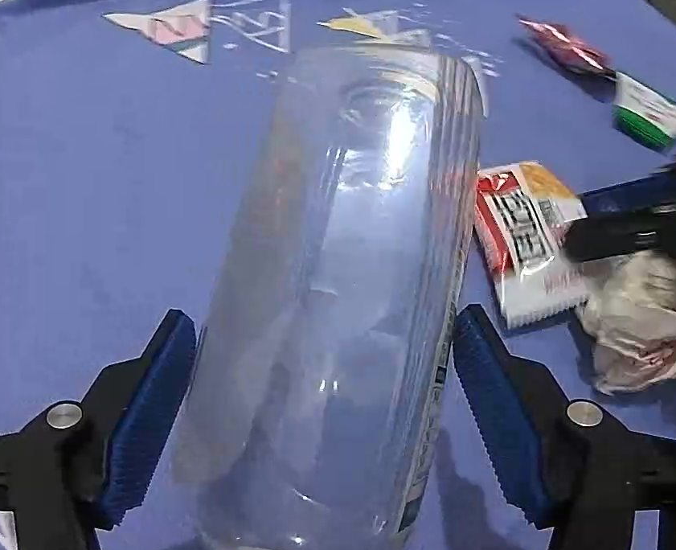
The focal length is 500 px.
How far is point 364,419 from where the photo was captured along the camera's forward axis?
0.301 feet

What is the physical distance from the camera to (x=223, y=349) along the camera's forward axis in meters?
0.104

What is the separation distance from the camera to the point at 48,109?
0.257 metres

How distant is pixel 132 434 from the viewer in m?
0.074

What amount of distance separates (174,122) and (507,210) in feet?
0.606

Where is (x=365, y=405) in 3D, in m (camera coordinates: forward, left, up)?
(0.093, -0.005, -0.025)

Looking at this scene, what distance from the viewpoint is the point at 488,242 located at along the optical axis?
0.693 ft

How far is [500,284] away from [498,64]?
0.198 m

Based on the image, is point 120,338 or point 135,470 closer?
point 135,470

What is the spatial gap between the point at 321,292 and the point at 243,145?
17.5cm

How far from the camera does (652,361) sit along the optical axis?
6.67 inches

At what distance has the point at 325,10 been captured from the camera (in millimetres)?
343

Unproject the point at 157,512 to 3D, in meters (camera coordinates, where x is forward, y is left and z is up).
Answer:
(0.157, 0.064, -0.089)

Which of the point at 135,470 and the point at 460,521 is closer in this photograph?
the point at 135,470

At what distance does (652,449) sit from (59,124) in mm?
308

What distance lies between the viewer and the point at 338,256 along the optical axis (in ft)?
0.340

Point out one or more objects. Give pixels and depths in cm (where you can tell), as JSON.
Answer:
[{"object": "blue cloth", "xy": [17, 181], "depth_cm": 22.5}, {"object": "clear plastic bottle", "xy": [348, 301]}, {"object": "white snack wrapper", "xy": [524, 239], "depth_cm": 20.6}]

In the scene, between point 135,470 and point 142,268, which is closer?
point 135,470
